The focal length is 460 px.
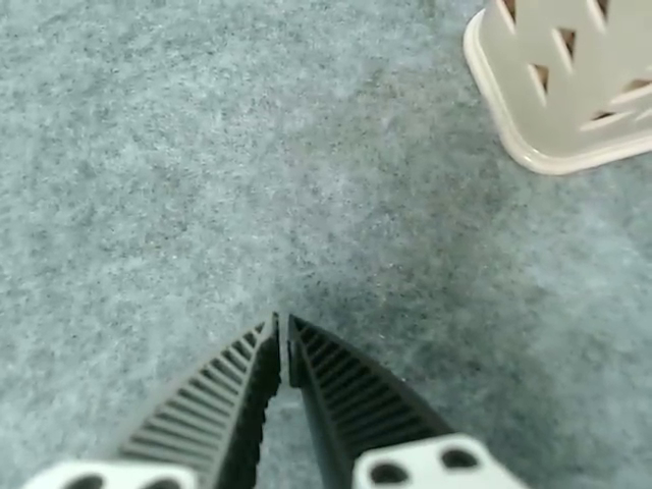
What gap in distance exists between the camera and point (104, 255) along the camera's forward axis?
0.546 ft

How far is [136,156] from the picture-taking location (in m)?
0.171

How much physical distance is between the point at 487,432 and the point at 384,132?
10.9 cm

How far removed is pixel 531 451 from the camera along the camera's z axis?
0.154 meters

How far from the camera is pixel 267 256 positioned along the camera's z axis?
0.164 meters

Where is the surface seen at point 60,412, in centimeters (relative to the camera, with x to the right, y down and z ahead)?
(-8.8, 5.9, 16.0)

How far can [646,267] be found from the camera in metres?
0.160

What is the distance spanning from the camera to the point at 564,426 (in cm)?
15.5

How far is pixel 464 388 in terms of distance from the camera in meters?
0.157

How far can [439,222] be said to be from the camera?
0.539 feet

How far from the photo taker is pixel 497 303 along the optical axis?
0.160 meters

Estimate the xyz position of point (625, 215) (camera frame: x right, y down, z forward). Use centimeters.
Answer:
(10.8, -0.8, 16.2)

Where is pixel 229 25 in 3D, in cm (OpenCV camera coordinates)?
(-3.3, -8.2, 17.8)

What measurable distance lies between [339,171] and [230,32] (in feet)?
0.226

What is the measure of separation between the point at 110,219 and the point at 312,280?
7.6 centimetres

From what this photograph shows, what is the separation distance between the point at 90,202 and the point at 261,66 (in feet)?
0.264

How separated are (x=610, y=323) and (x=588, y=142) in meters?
0.062

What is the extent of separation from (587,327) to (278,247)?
0.359 feet
